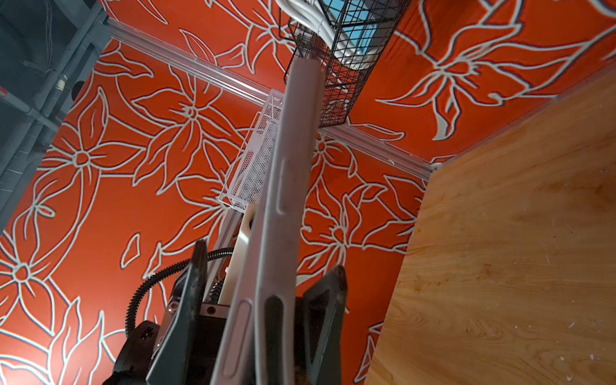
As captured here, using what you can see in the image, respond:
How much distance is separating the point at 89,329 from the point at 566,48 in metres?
1.008

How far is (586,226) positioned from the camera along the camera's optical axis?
0.350 metres

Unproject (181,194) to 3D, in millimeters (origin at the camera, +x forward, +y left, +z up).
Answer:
(762, 331, -5)

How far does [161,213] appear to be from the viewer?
74.3cm

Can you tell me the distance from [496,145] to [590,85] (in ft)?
0.517

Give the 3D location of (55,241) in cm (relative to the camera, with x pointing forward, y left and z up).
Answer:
(69.1, 62.5, -11.3)

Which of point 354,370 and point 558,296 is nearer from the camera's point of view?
point 558,296

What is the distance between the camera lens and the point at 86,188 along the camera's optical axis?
0.729m

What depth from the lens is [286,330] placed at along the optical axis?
71mm

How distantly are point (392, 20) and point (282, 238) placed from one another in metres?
0.309

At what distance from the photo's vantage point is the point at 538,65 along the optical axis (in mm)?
484

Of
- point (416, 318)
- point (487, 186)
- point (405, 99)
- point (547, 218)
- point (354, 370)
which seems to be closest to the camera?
point (547, 218)

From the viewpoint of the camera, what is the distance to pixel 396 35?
0.535m

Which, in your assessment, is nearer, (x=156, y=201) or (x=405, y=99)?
(x=405, y=99)

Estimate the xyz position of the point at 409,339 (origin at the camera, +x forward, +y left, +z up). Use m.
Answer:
(0.573, -0.187, -0.259)

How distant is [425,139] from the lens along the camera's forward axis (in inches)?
29.74

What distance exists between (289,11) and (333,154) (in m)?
0.451

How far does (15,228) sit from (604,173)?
1094 millimetres

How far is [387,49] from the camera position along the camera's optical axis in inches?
22.30

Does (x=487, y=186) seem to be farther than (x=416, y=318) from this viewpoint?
No

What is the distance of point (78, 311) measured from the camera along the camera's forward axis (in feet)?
2.184

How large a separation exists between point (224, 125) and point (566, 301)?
0.746 metres

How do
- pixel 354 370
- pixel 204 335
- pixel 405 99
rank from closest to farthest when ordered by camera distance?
pixel 204 335
pixel 405 99
pixel 354 370
